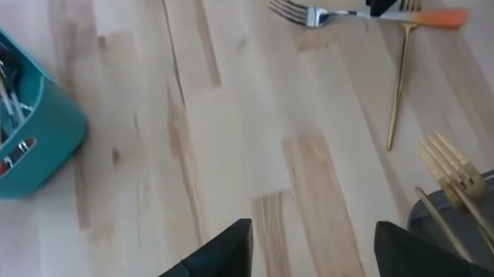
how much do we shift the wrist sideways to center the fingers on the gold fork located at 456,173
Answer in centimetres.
My estimate is 10.6 centimetres to the right.
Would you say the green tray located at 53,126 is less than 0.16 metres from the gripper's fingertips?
nope
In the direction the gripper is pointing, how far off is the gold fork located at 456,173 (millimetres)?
Close to 115 millimetres.
